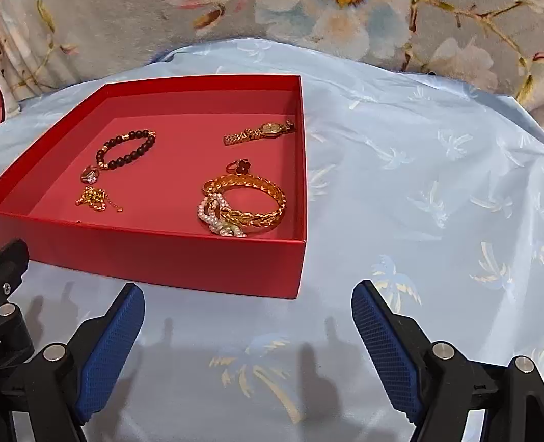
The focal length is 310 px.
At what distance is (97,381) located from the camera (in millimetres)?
66

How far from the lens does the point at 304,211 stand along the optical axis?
163 millimetres

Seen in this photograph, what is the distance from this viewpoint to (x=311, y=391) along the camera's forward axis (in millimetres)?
136

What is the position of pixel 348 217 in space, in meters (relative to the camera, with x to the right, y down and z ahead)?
(0.058, -0.003, 0.234)

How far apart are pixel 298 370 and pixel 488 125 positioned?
36.7 cm

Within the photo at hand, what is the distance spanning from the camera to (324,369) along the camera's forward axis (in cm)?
14.6

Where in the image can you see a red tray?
(163, 255)

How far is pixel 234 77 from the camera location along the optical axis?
32.1cm

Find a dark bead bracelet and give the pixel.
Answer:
[127,150]

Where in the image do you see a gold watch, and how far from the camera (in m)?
(259, 132), 0.308 m

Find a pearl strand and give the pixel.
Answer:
[218, 221]

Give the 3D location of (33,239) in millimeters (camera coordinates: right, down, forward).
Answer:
(-158, 15, 166)

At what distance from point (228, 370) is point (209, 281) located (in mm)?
52

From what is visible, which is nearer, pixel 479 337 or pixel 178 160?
pixel 479 337

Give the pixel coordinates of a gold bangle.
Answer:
(246, 200)

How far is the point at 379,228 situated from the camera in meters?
0.226

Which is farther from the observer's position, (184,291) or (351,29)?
(351,29)

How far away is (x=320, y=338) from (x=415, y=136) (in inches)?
9.96

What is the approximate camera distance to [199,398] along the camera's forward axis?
131 millimetres

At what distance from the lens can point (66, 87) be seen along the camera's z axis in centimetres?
42.1

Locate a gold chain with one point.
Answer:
(95, 198)

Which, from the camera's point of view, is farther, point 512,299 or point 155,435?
point 512,299

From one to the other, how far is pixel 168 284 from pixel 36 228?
9.3 centimetres
